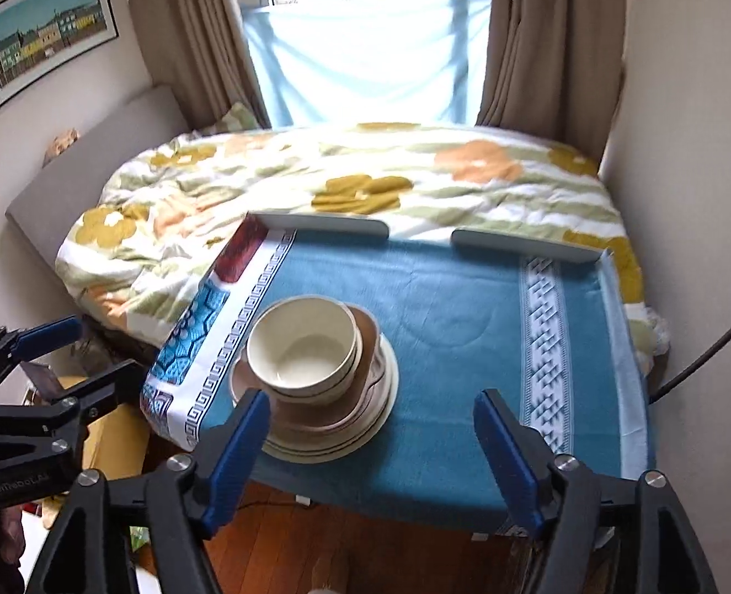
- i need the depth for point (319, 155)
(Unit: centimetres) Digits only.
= 107.7
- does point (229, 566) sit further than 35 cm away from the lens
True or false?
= true
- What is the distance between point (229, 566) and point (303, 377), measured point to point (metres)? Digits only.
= 0.937
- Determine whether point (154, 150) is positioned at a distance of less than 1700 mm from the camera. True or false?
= true
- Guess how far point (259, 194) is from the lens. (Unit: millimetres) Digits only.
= 978
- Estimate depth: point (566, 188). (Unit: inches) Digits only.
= 33.5
